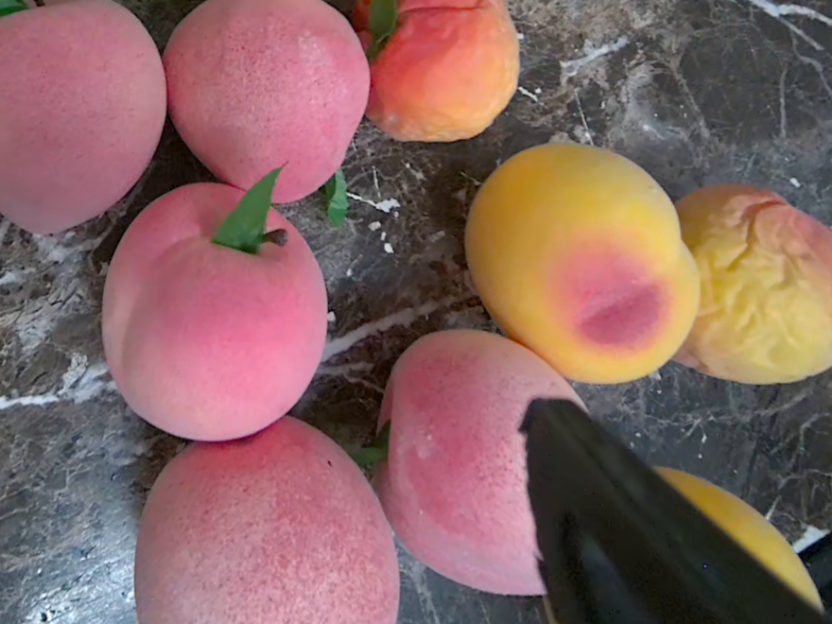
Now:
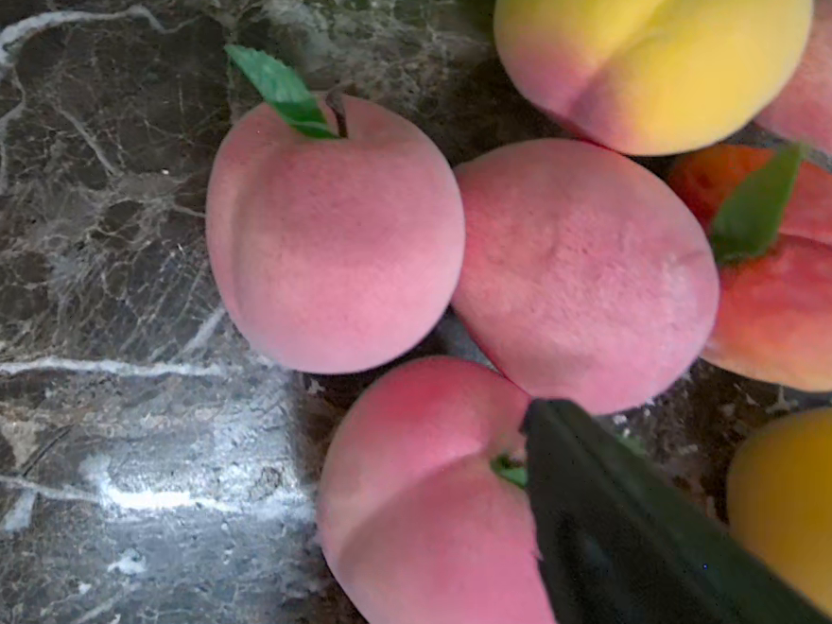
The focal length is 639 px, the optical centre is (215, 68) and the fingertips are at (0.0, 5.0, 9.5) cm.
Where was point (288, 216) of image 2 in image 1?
out of view
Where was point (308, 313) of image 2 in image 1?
[16, 143]
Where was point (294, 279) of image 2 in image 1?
out of view
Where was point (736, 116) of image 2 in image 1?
out of view
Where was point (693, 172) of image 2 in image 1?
[359, 0]
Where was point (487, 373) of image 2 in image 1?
[211, 182]
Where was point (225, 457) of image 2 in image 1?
[34, 354]
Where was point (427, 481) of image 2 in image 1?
[157, 265]
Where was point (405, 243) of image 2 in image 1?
[80, 64]
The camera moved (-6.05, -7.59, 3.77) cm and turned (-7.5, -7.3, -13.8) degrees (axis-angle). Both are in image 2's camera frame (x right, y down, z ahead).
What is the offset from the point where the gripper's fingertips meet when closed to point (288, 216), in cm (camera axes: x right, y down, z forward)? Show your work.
Same point in image 1: out of view, so can't triangulate
Depth ≈ 16.7 cm
Right of the camera ≈ 1.9 cm
Down from the camera ≈ 3.6 cm
Offset = (right, down, depth) - fingertips = (1.9, 3.6, 16.7) - (0.0, 5.0, 9.5) = (1.9, -1.4, 7.2) cm
Between the fingers? no
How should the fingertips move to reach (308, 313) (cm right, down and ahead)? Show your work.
Same point in image 1: (16, 143)
Lens distortion: small
With the camera's turn undone = (16, 143) rotated by (7.5, 7.3, 13.8) degrees = (100, 20)
Parallax in y = 20 - 313 = -293 px
Pixels from centre = 20 - 68 = -48 px
Depth = (focal length · move down - pixels from centre · move ahead) / parallax = (639 · (-7.59) - (-48) · 3.77) / (-293) = (-4850.01 - (-180.96)) / (-293) = -4669.05 / (-293) = 15.9 cm
Right of the camera ≈ 2.3 cm
Down from the camera ≈ 5.7 cm
Offset = (right, down, depth) - fingertips = (2.3, 5.7, 15.9) - (0.0, 5.0, 9.5) = (2.3, 0.7, 6.4) cm
Between the fingers? no
